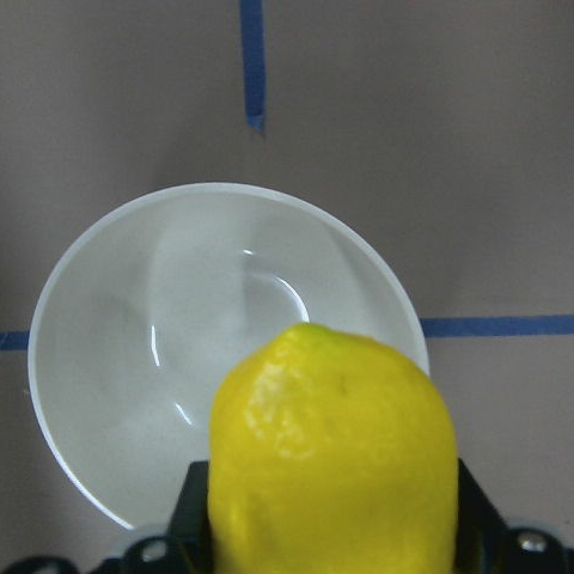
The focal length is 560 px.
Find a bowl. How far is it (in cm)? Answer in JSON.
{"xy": [197, 272], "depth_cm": 27.1}
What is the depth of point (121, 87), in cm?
25.4
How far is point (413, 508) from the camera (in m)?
0.13
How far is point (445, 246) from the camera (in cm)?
26.1
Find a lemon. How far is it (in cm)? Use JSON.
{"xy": [333, 457], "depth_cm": 13.6}
